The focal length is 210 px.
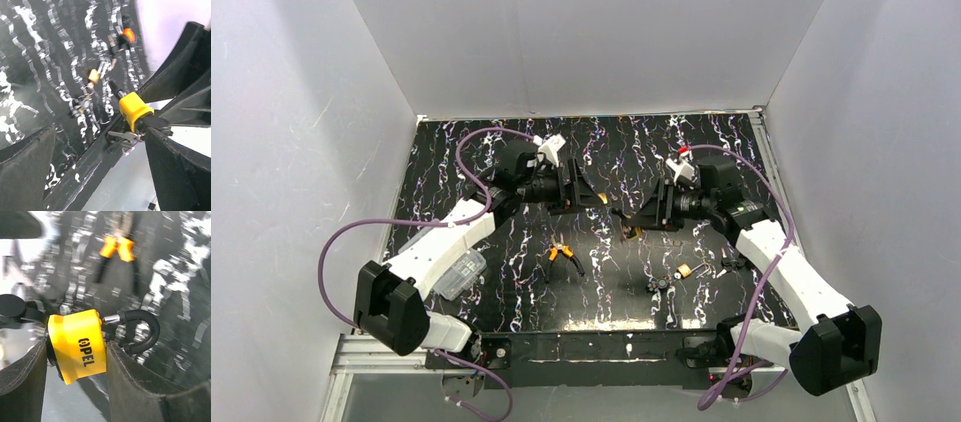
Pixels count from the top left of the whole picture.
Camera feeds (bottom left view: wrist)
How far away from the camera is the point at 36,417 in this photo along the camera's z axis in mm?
103

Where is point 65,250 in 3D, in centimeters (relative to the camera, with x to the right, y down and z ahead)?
(-9.4, -15.4, 48.6)

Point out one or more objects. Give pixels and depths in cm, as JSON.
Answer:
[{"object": "key", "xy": [6, 308], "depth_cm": 14.4}, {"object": "yellow padlock", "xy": [76, 336], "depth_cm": 13.6}]

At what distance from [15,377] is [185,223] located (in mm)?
292

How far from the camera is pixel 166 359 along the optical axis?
336mm

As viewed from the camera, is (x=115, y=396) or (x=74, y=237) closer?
(x=115, y=396)

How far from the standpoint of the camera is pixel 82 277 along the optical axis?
1.486ft

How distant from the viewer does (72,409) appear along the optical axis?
0.54m

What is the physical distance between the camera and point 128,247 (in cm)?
34.8

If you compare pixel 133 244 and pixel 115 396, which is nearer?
pixel 115 396

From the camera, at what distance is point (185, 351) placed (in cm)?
31.3

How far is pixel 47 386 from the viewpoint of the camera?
636mm

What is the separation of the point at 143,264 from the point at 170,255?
0.152 ft

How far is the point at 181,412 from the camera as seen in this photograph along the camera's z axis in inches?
1.94

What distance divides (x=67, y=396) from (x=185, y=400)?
557 mm

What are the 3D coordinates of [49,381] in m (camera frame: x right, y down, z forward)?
(-0.166, 0.194, 0.621)

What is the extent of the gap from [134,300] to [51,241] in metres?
0.28

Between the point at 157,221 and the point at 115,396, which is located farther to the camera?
the point at 157,221
